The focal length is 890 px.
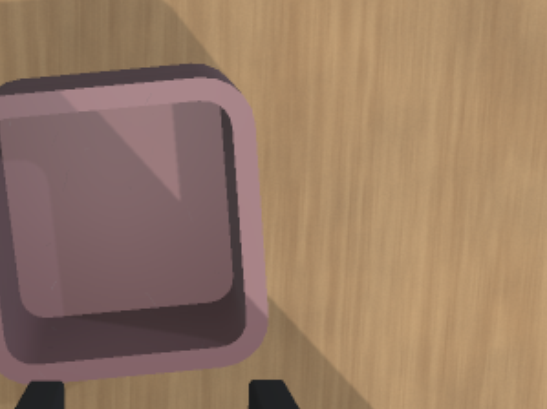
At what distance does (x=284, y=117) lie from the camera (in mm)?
311

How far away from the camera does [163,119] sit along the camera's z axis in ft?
0.988

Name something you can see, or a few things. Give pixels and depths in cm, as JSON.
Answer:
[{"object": "tray", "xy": [114, 223], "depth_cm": 30.8}]

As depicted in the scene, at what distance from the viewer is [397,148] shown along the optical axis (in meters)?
0.320

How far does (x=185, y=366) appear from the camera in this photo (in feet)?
0.930

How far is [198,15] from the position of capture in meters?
0.297

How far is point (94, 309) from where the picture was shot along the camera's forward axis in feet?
1.033
